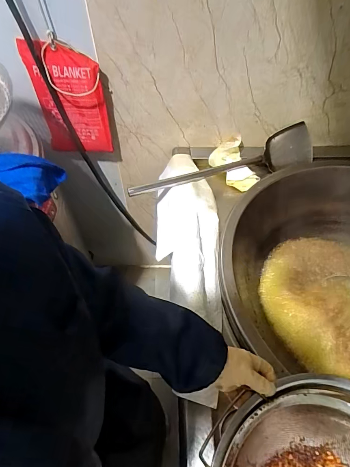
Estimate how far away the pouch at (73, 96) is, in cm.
89.9
